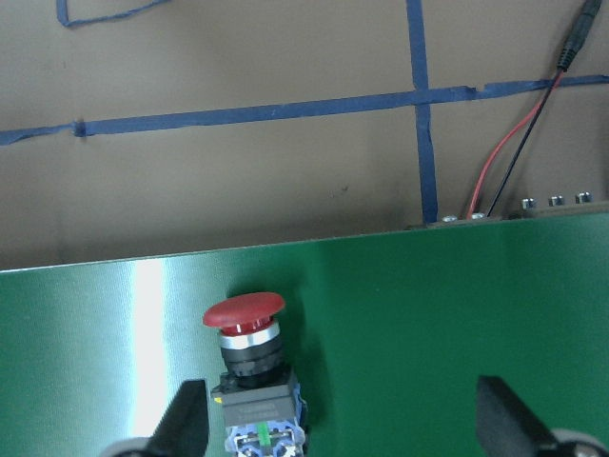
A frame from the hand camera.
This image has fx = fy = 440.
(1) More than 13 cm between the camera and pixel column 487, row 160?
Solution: yes
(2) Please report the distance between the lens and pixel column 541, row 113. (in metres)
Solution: Its depth is about 0.291 m.
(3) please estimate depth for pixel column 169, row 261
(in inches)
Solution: Approximately 9.2 in.
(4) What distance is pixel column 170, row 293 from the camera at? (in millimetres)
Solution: The camera is 233 mm from pixel column 170, row 293.
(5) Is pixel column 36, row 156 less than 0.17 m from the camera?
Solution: no
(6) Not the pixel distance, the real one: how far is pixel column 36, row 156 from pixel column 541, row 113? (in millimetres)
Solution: About 346 mm apart.
